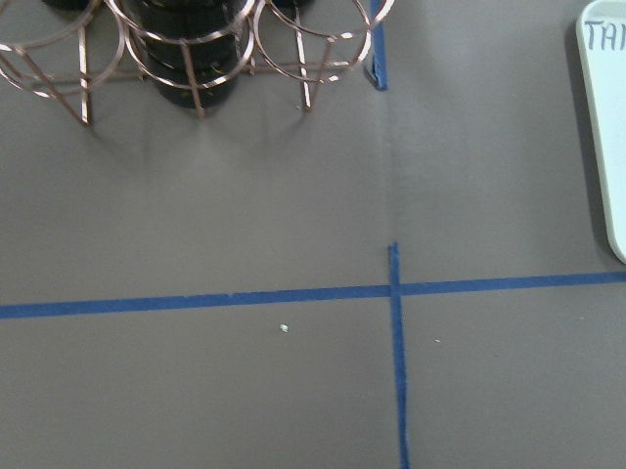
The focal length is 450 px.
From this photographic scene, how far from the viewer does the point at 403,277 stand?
1.240 ft

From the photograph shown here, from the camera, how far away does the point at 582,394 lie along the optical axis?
389 mm

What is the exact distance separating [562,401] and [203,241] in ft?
1.077

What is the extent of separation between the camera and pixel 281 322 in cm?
35.6

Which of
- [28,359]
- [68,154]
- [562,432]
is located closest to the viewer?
[28,359]

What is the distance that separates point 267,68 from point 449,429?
0.332m

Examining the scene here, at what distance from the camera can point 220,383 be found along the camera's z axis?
0.343 m

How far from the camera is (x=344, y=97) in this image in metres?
0.392

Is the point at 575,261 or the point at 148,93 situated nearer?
the point at 148,93

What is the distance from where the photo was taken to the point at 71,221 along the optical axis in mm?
341

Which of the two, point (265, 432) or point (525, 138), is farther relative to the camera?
point (525, 138)

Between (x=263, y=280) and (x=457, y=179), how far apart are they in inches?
7.48

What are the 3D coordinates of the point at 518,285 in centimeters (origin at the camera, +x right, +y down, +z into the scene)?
(17.8, 4.2, 39.4)

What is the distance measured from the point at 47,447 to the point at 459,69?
44.9 centimetres

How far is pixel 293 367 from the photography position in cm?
35.3

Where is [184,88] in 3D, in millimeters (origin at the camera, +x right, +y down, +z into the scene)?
(-94, -108, 331)

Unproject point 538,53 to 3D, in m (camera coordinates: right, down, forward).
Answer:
(0.214, -0.175, 0.431)

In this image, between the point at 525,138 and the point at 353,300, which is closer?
the point at 353,300

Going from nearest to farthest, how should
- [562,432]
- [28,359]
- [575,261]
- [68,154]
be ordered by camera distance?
1. [28,359]
2. [68,154]
3. [562,432]
4. [575,261]

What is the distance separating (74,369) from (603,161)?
1.571 feet

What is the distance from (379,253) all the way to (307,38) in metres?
0.196

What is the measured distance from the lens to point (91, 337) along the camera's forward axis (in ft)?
1.090

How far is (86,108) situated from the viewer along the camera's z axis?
1.157 feet
